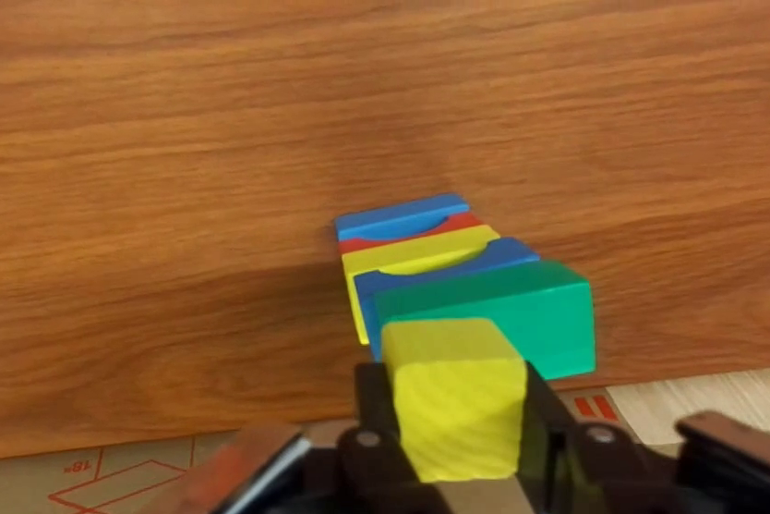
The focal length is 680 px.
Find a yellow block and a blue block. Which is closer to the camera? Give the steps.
Yellow block: pixel (451, 357), depth ≈ 15.4 cm
Blue block: pixel (393, 223), depth ≈ 30.2 cm
Compare the depths: 15.4 < 30.2
Closer to the camera: yellow block
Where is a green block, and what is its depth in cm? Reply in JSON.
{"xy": [533, 294], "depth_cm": 19.3}
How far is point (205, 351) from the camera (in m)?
0.352
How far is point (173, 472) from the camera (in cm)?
36.7
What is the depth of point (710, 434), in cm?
12.3
